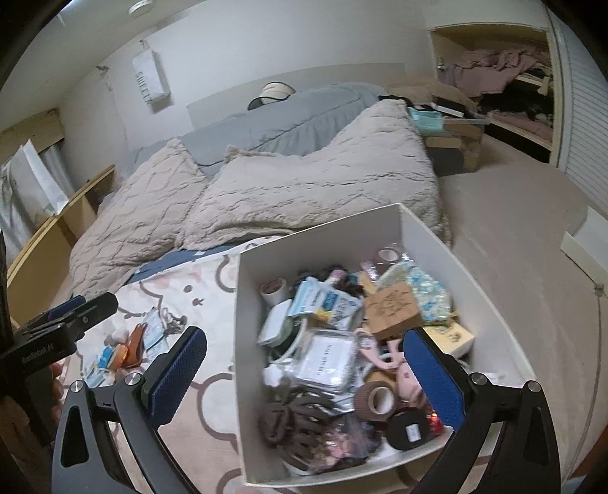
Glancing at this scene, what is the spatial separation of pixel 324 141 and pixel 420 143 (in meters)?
0.412

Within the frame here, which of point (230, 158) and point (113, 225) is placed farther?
point (230, 158)

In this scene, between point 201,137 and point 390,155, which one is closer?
point 390,155

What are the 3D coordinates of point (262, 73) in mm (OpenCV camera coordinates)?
(-211, -906, 848)

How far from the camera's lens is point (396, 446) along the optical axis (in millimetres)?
170

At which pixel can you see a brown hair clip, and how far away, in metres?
(300, 421), 0.180 metres

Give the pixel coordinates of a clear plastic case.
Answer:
[326,357]

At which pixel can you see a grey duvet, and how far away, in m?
(288, 129), 0.747 m

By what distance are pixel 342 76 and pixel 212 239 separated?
3.380 feet

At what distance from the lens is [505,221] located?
16.07 inches

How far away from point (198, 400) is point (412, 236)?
0.412 meters

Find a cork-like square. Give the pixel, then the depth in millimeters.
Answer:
(395,311), 256 millimeters

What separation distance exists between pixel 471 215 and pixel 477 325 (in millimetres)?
375

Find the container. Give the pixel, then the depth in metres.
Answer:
(243, 303), 0.289 metres

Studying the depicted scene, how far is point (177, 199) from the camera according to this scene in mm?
670

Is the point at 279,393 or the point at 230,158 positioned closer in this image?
the point at 279,393

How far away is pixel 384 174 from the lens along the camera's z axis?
417 millimetres

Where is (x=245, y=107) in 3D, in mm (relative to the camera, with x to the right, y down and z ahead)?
(-297, -757, 948)

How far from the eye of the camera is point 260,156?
2.501 feet

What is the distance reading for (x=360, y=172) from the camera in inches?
17.71

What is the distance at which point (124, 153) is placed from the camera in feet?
3.032

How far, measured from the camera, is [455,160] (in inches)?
22.77
